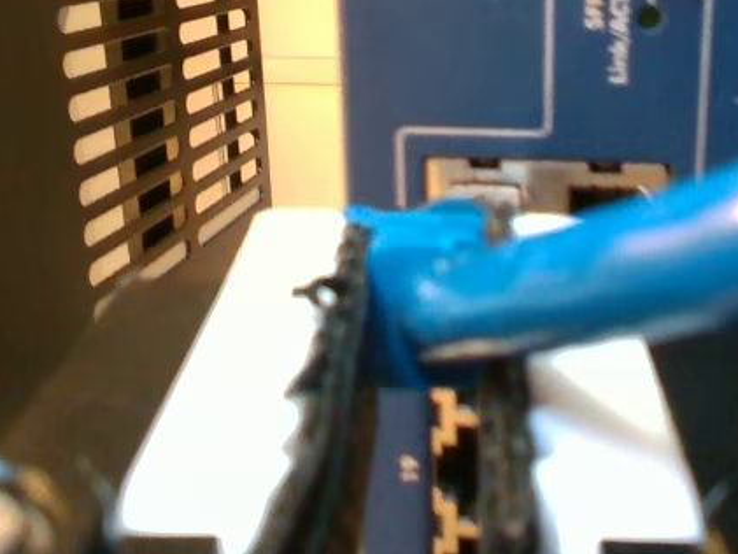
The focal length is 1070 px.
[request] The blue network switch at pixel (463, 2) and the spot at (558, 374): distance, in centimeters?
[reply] approx 4.5 centimeters
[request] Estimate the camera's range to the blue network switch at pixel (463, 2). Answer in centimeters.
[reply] Maybe 10.9 centimeters.
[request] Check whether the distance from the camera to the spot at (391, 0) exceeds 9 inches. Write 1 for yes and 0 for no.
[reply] 0
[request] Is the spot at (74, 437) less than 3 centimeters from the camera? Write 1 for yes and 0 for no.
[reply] 0
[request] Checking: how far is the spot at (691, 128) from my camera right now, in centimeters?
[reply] 10.8 centimeters from the camera.
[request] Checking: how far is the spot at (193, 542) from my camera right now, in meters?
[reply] Around 0.067 meters.
